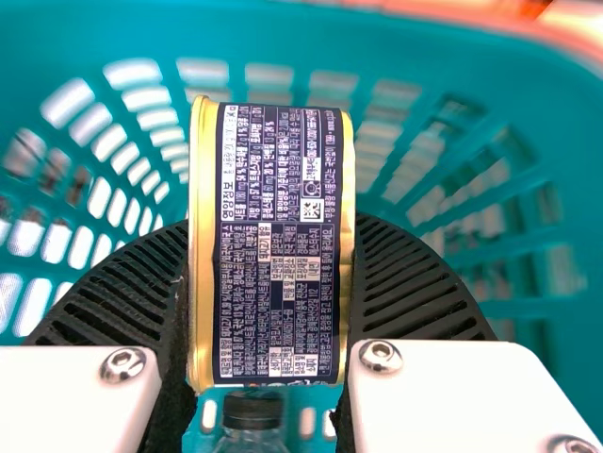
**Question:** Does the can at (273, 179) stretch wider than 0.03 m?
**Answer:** Yes.

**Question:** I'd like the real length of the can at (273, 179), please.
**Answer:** Approx. 0.082 m.

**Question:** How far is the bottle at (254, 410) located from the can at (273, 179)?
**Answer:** Approx. 0.177 m.

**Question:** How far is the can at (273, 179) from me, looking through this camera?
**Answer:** Approx. 0.107 m.

